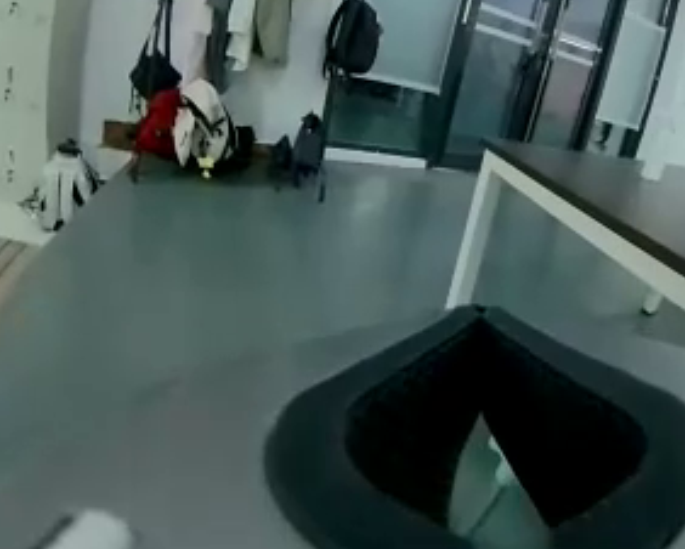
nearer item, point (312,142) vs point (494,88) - point (312,142)
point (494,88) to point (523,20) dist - 0.67 meters
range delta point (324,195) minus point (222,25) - 0.48 meters
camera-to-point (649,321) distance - 1.37 meters
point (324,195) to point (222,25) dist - 1.06 meters
